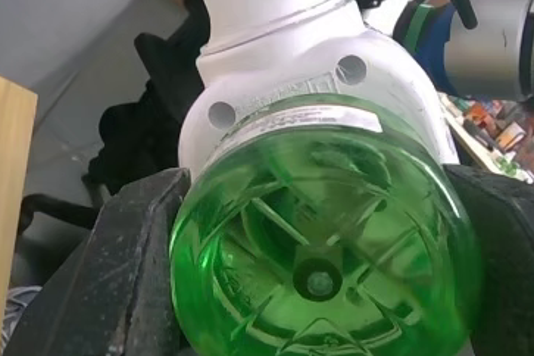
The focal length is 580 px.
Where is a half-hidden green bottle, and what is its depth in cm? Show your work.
Position in the image: (325, 267)
Edge pixels: (184, 331), (453, 191)
Apparent size = √((453 − 184)² + (331 − 191)²) = 303 px
Actual size ≈ 4.3 cm
Depth = focal length × actual size / apparent size = 580 × 4.3 / 303 = 8.2 cm
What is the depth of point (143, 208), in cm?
8.2
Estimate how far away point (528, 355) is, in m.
0.068
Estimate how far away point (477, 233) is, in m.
0.083
